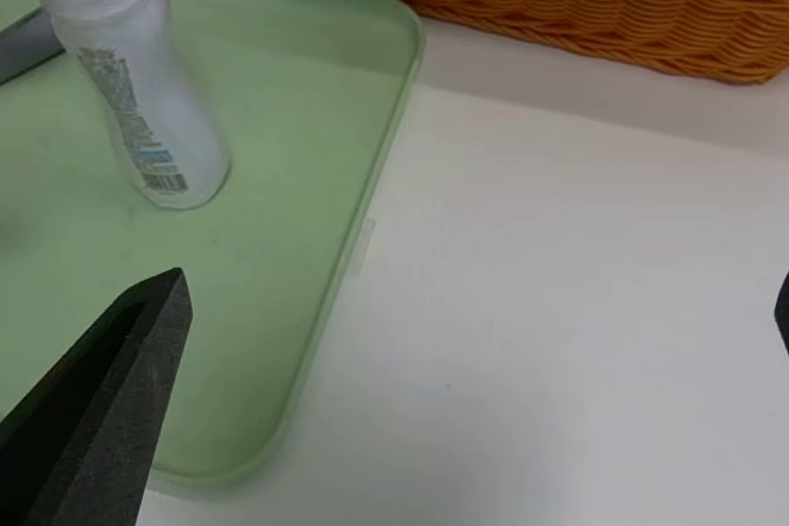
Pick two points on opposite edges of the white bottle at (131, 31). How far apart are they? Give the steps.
Actual size ≈ 3.6 cm
Endpoints: (76, 58), (169, 13)
Size in pixels = √((169 − 76)² + (58 − 13)²) = 103 px
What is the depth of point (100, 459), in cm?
8.6
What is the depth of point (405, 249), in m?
0.350
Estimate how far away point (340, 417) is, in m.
0.315
